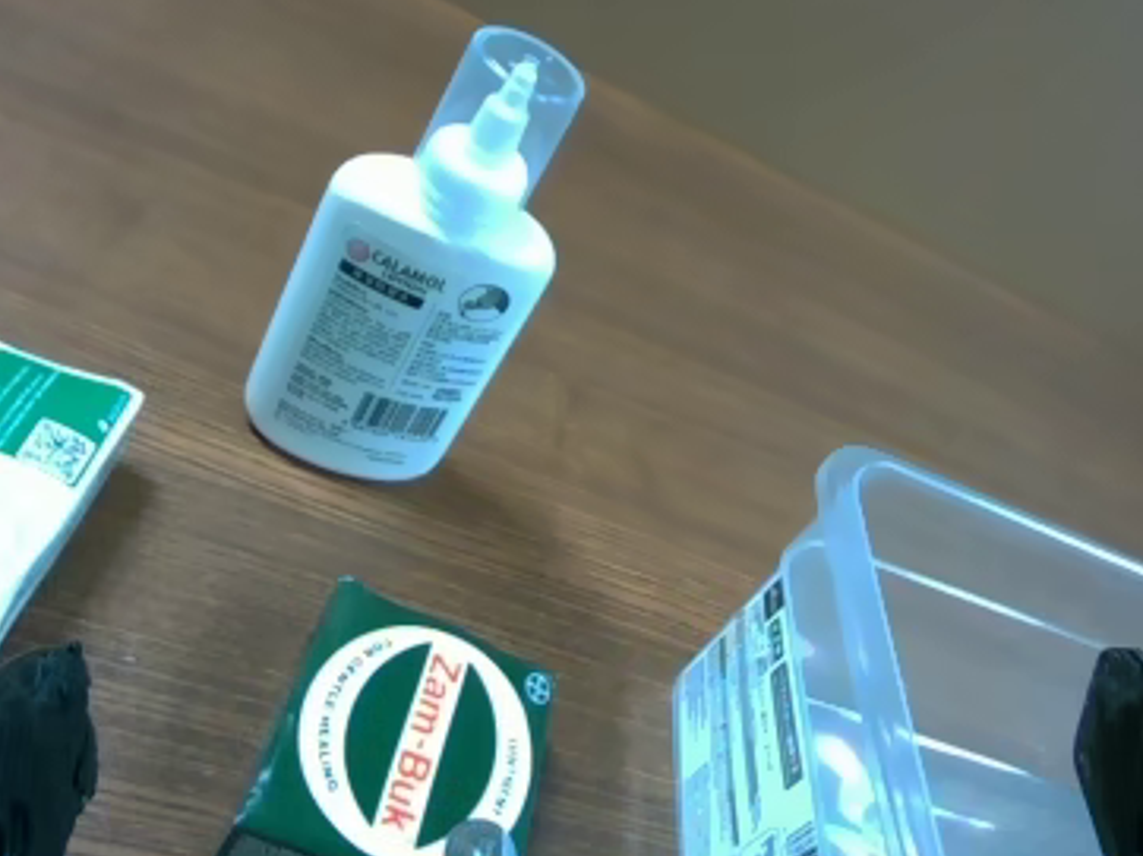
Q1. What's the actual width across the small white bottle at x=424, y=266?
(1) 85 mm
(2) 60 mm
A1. (2)

